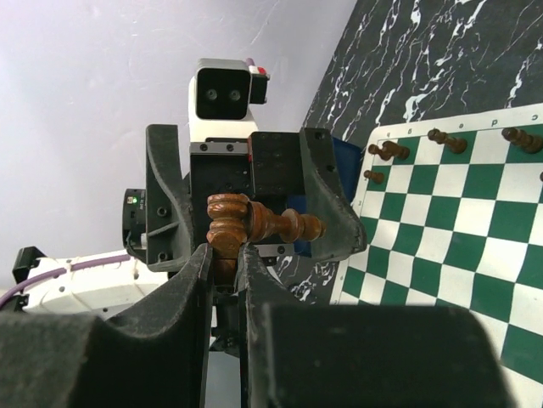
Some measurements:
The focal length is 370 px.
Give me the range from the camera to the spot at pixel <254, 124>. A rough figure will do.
0.30 m
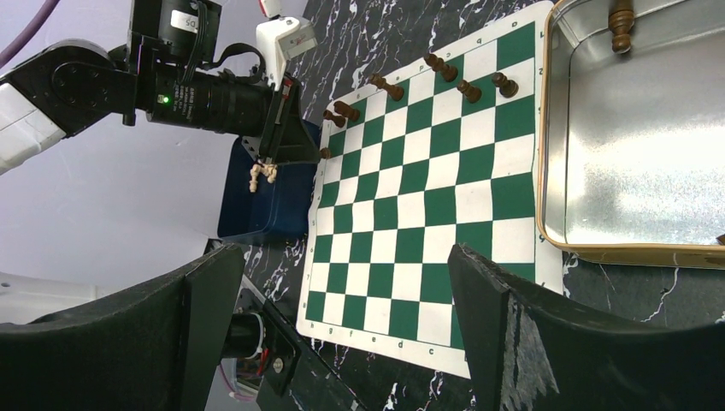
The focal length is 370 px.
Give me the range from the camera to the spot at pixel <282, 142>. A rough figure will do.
0.43 m
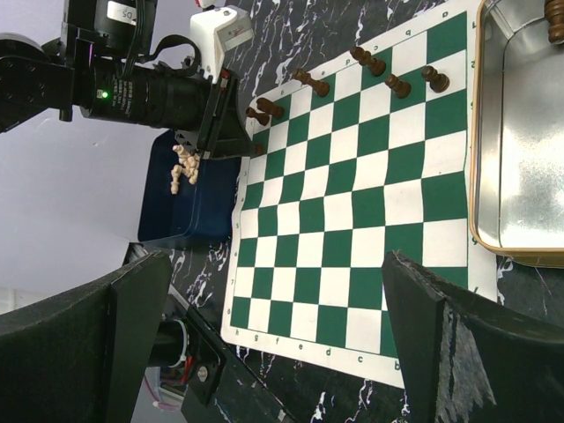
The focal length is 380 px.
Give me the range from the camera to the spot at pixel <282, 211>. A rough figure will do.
0.45 m
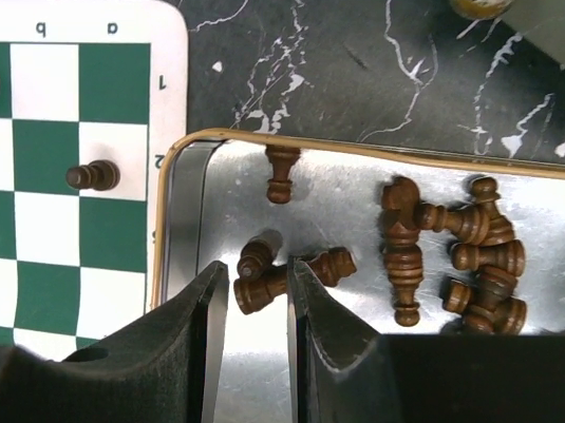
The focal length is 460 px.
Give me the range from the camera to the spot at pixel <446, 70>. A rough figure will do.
0.20 m
